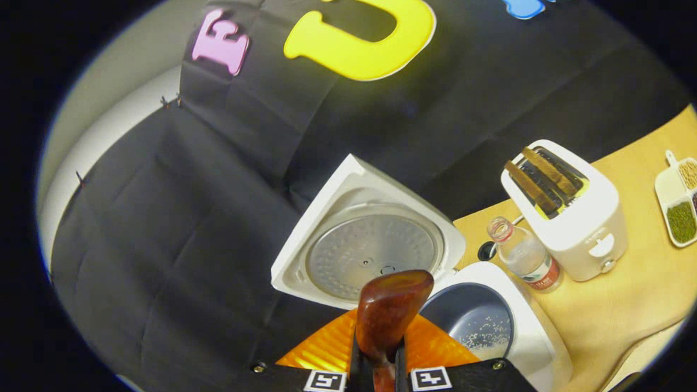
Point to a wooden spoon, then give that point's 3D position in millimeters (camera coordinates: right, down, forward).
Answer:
(388, 312), at (14, 51, 76)

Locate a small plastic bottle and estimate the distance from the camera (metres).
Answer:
(523,252), 0.217 metres

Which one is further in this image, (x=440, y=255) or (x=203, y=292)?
(x=203, y=292)

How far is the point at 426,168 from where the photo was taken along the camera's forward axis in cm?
58.4

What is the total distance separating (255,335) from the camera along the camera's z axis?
2.211ft

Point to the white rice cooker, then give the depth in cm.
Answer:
(531, 334), 13.3 cm

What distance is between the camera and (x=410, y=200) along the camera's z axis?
0.781 feet

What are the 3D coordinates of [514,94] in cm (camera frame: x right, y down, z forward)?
(32.5, -24.8, 33.0)

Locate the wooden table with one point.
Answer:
[630, 302]

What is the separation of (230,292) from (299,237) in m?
0.665

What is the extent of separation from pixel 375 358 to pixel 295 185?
76.3cm

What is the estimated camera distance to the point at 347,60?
0.435 meters

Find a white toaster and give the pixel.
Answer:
(570,213)

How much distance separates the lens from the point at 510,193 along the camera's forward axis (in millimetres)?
304

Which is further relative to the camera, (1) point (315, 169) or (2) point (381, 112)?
(1) point (315, 169)

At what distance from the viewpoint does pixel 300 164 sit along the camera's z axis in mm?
730

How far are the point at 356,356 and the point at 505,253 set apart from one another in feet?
0.826

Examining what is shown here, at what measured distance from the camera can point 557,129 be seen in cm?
32.3

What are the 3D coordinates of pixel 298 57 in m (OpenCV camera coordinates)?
(-0.139, -0.398, 0.472)

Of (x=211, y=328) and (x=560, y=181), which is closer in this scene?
(x=560, y=181)

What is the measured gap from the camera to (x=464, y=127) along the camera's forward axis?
0.450m

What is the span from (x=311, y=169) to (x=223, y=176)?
0.339m
